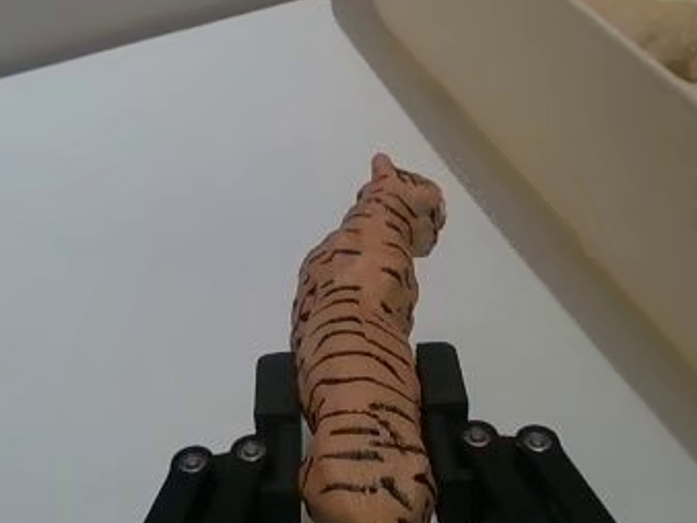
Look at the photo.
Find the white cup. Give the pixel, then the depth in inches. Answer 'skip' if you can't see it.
skip

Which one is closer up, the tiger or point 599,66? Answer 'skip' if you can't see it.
the tiger

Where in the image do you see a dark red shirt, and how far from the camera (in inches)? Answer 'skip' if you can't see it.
skip

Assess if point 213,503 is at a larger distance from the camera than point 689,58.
no

